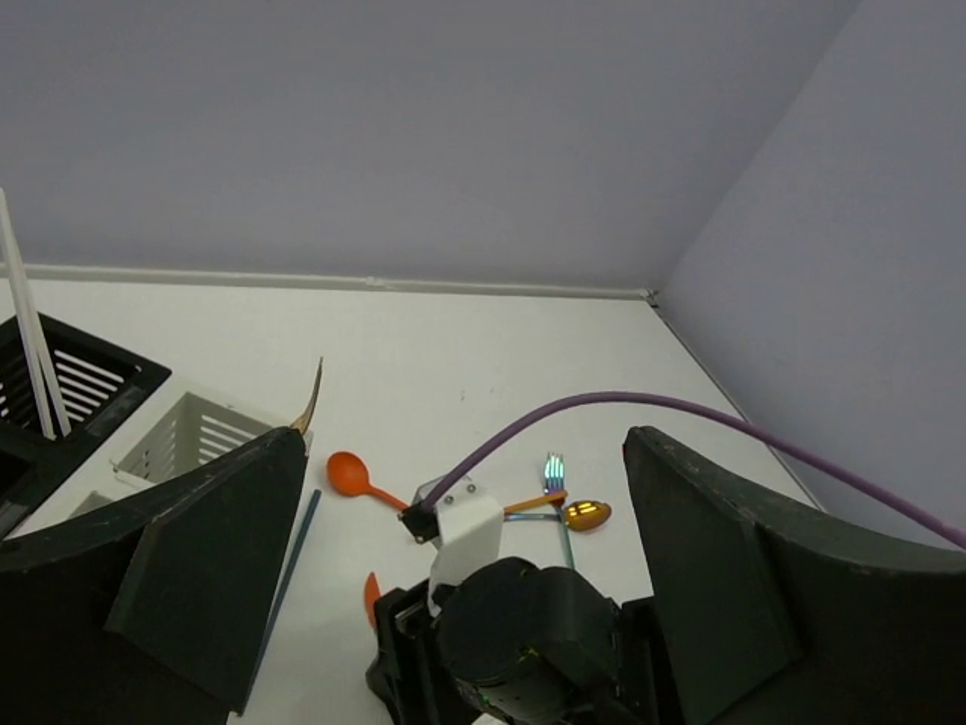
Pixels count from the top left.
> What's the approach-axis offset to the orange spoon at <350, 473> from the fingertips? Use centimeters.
About 19.0 centimeters.
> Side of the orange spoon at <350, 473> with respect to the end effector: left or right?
Left.
